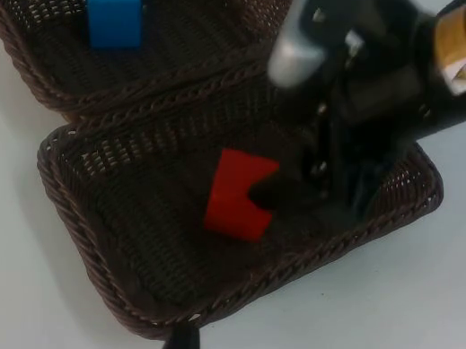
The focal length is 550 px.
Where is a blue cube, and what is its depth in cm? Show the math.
Location: (113, 15)
Edges: (87, 17), (141, 17)
Span in pixels = 141 − 87 = 54 px
Actual span ≈ 5.1 cm
Depth = focal length × actual span / span in pixels = 550 × 5.1 / 54 = 51.9 cm
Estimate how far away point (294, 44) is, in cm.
26.0
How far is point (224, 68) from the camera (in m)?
0.49
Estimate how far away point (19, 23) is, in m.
0.54
